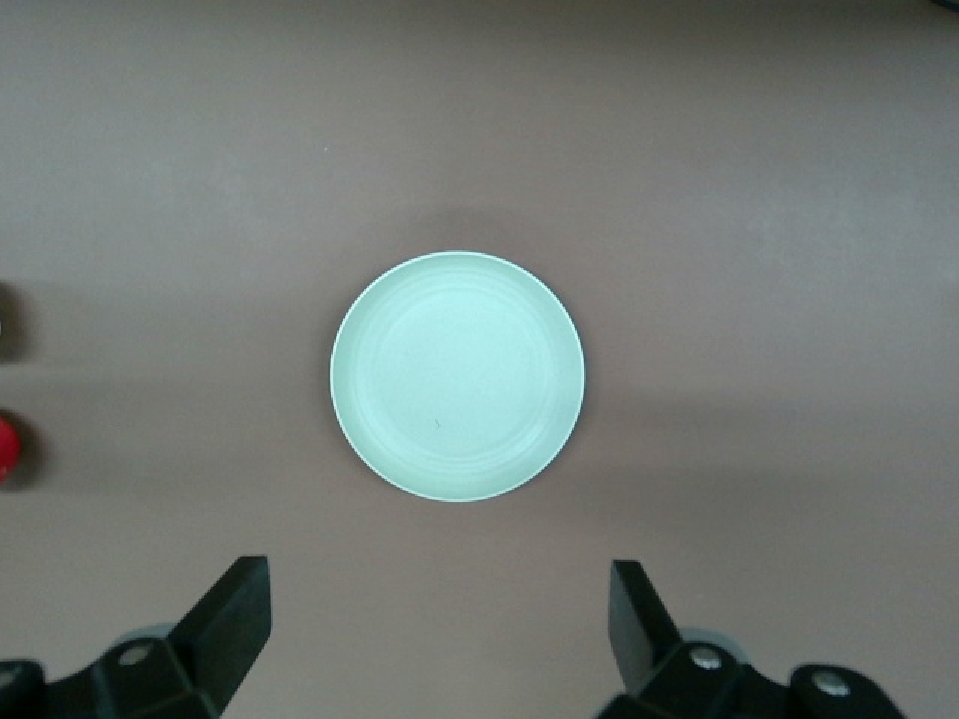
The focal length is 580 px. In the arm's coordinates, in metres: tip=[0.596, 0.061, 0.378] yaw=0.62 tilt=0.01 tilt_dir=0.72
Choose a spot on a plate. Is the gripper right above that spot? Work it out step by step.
Plate: at (457, 367)
Spot straight below the gripper: (461, 381)
Error right in the picture ≈ -0.003 m
Error up in the picture ≈ 0.012 m
Picture right, in the arm's axes = (cos(yaw), sin(yaw)) = (cos(0.62), sin(0.62)) = (0.814, 0.581)
Picture up, in the arm's axes = (-sin(yaw), cos(yaw)) = (-0.581, 0.814)
Move = error right × picture right + error up × picture up = -0.003 × (0.814, 0.581) + 0.012 × (-0.581, 0.814) = (-0.009, 0.008) m
New position = tip + move = (0.596, 0.061) + (-0.009, 0.008) = (0.587, 0.069) m
Distance to move = √((-0.009)² + 0.008²) = 0.012 m
Lined up (within 0.02 m)? 0.012 < 0.02, so yes
